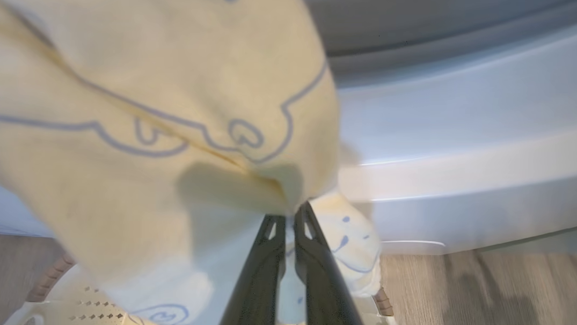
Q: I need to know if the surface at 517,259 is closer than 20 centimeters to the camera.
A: nope
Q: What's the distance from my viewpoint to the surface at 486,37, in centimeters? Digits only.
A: 6.7
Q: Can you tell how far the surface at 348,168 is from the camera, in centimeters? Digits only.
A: 13.9
